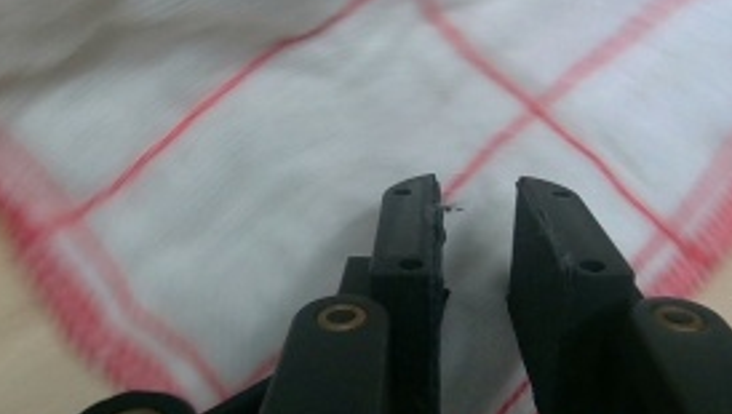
pixel (396, 52) ↔ the cloth seen at (297, 89) distance: 28 millimeters
pixel (599, 332) ↔ pixel (725, 305) distance: 80 millimeters
pixel (725, 305) z-depth: 129 millimeters
distance between pixel (567, 204) and pixel (158, 340): 92 millimeters
camera range gap pixel (503, 76) over pixel (567, 204): 63 millimeters
